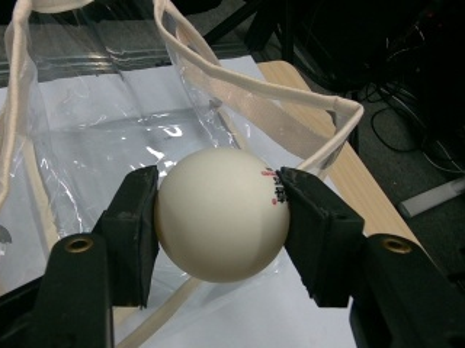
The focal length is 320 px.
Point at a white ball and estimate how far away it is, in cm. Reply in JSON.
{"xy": [221, 213], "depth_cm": 8.1}
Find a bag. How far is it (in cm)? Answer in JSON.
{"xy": [102, 116], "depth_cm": 37.3}
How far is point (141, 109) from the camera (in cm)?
39.3
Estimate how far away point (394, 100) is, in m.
1.644
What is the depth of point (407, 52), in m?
1.614
